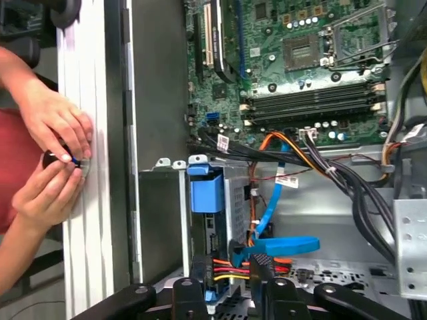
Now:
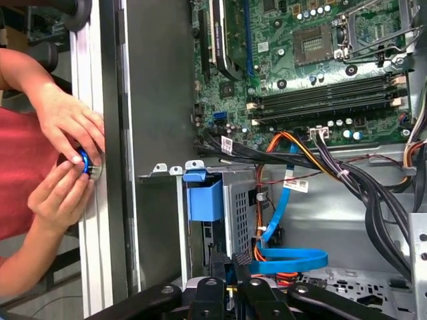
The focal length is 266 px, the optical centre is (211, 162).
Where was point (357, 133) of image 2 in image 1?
[341, 134]
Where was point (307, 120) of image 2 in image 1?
[296, 122]
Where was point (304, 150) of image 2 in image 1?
[295, 148]
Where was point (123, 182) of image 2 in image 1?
[126, 175]
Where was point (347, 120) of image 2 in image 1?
[333, 122]
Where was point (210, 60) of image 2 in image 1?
[204, 62]
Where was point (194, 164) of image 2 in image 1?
[197, 158]
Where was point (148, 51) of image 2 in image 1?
[149, 51]
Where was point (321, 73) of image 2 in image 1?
[308, 78]
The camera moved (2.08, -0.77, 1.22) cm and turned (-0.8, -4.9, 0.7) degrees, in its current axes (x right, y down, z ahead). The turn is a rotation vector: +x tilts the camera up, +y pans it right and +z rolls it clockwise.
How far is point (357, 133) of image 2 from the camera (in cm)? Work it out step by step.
Match in image 1: (341, 134)
Lens distortion: small
Without the rotation = (341, 134) rotated by (0.8, 4.9, -0.7) degrees = (370, 127)
Parallax in x = 370 − 357 = 13 px
Pixels from centre = 370 − 211 = 159 px
Depth = (focal length × move right − pixels from centre × move ahead) ÷ parallax = (266 × 2.08 − 159 × 1.22) ÷ 13 = (553.28 − 193.98) ÷ 13 = 359.3 ÷ 13 = 27.6 cm
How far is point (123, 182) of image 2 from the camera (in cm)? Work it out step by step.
Match in image 1: (126, 175)
Lens distortion: small
Without the rotation = (126, 175) rotated by (0.8, 4.9, -0.7) degrees = (151, 172)
Parallax in x = 151 − 123 = 28 px
Pixels from centre = 151 − 211 = -60 px
Depth = (focal length × move right − pixels from centre × move ahead) ÷ parallax = (266 × 2.08 − (-60) × 1.22) ÷ 28 = (553.28 − (-73.2)) ÷ 28 = 626.48 ÷ 28 = 22.4 cm
